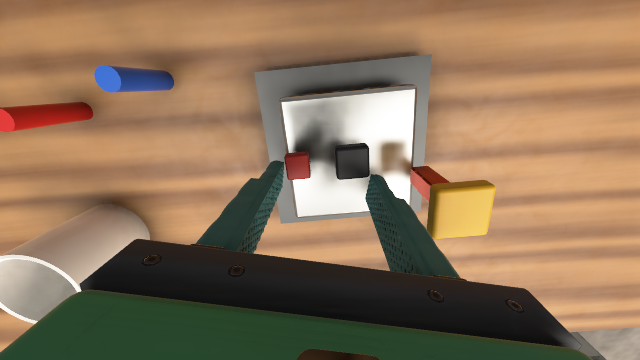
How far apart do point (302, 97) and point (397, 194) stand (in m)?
0.121

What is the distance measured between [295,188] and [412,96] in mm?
124

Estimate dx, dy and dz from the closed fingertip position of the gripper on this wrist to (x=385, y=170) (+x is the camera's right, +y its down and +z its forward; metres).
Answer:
(0.053, -0.009, 0.006)

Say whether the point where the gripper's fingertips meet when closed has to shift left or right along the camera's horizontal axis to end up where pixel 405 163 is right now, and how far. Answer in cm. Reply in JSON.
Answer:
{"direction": "right", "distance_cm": 7.0}

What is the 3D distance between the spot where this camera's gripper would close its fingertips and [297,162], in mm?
29

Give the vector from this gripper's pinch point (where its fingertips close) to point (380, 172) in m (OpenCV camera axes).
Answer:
(0.049, -0.007, 0.006)

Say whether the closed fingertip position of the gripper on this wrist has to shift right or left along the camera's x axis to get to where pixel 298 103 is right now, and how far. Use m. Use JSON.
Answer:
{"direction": "left", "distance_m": 0.022}

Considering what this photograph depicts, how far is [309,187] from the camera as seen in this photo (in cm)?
21.9

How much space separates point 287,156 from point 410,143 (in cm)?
10.5

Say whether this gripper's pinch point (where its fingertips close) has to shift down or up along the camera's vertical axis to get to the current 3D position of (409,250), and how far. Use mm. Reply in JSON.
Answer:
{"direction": "down", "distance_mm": 32}

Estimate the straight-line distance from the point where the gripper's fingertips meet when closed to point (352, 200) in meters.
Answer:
0.035

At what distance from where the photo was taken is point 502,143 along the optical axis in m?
0.259

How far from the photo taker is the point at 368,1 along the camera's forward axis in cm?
21.1

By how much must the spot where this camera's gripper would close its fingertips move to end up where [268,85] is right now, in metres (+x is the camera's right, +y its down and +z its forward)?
(-0.051, -0.086, 0.009)

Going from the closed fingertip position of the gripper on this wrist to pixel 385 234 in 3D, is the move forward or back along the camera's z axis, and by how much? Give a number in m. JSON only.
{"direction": "back", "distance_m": 0.064}

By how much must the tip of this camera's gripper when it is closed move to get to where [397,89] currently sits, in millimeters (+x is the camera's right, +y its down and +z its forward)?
(56, -72, -19)

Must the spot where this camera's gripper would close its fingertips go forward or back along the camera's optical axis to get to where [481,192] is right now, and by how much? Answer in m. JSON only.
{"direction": "back", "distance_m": 0.065}

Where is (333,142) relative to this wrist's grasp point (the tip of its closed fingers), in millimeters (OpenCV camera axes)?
(6, -32, -4)

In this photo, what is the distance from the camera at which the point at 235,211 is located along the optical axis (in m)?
0.118

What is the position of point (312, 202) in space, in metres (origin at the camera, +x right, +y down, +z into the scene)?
(-0.007, 0.021, 0.225)
